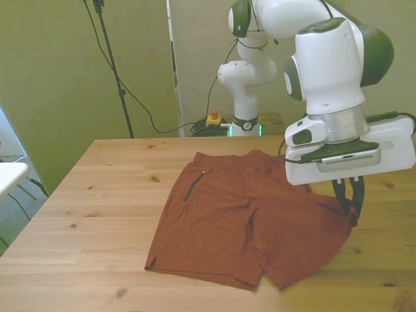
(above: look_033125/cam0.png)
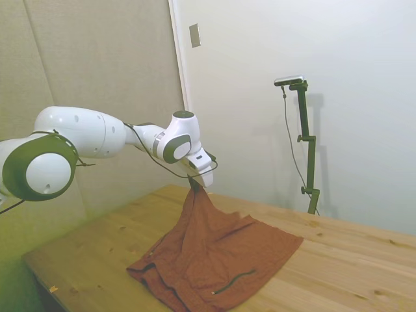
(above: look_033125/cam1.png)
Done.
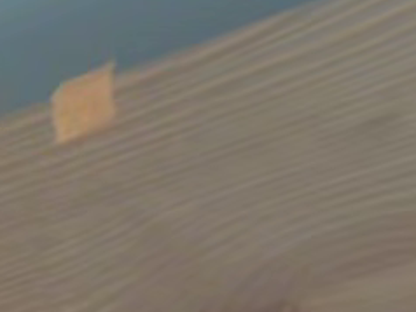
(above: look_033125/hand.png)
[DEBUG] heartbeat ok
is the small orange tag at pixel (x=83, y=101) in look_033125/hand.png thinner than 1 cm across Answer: no
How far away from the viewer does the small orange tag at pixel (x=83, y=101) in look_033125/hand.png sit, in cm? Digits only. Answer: 33.4
